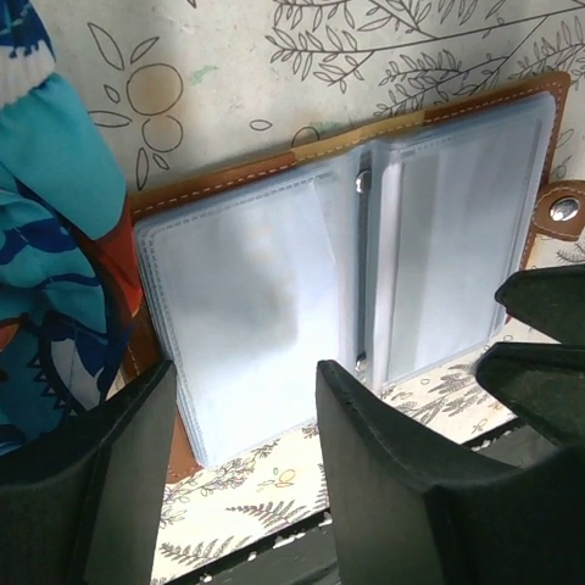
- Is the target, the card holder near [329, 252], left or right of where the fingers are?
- Right.
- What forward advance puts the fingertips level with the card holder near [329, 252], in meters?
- About 0.029 m.
